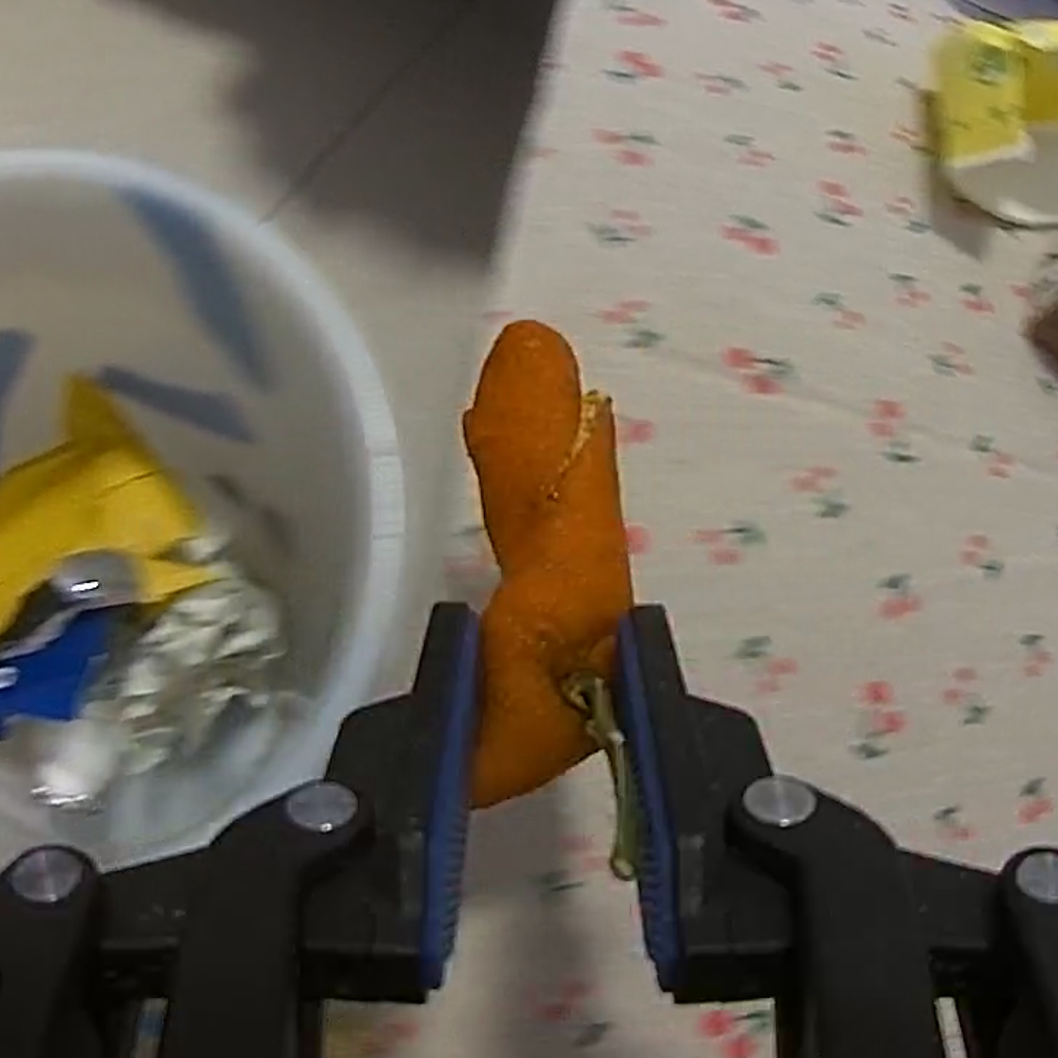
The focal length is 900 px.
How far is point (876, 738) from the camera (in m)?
0.187
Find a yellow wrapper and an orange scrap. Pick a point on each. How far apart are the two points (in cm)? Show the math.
Yellow wrapper: at (100, 488), depth ≈ 25.7 cm
Orange scrap: at (538, 436), depth ≈ 13.5 cm
Offset across the image ≈ 14.1 cm
Depth offset = 25.7 - 13.5 = 12.2 cm
Total distance = √(offset across the image² + depth offset²) = √(14.1² + 12.2²) = 18.6 cm
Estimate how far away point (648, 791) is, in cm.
8.4
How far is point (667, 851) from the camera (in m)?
0.075
